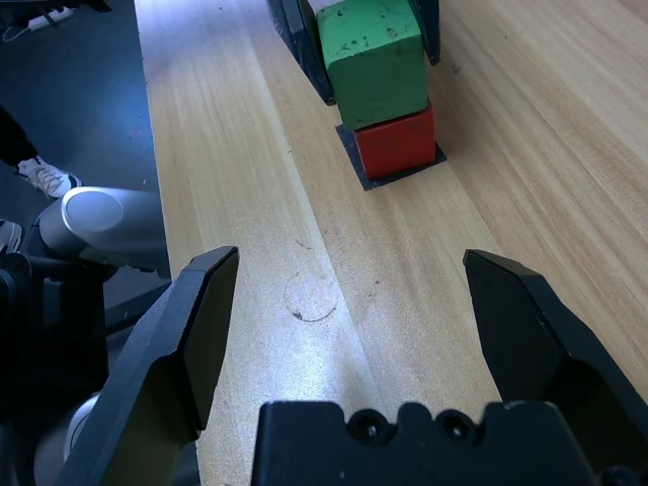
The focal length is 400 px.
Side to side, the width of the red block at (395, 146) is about 38 mm.
